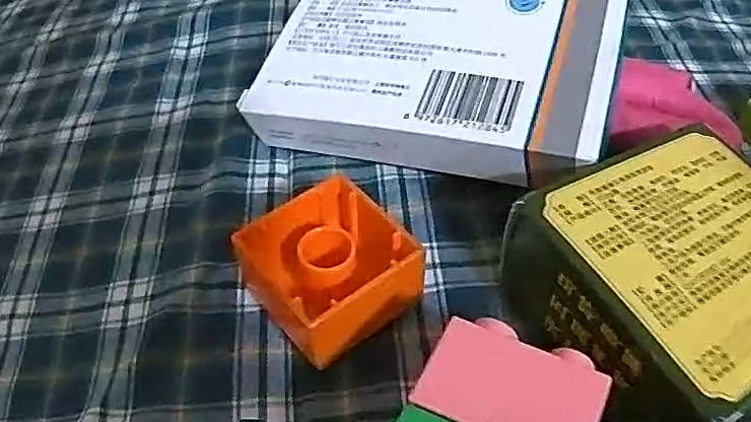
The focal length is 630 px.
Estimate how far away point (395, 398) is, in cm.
13.6
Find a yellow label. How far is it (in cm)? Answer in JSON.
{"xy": [691, 277], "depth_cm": 12.2}
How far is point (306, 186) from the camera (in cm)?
17.4
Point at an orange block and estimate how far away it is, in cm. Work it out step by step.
Pixel: (332, 277)
Endpoints: (288, 201), (378, 331)
Size in pixels = √((378 - 288)² + (331 - 201)²) = 158 px
Real size ≈ 3.6 cm
Depth = focal length × real size / size in pixels = 630 × 3.6 / 158 = 14.4 cm
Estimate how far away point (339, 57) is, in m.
0.170
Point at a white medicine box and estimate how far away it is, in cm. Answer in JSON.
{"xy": [448, 76], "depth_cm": 16.1}
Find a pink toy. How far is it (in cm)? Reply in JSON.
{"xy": [656, 90], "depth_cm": 18.0}
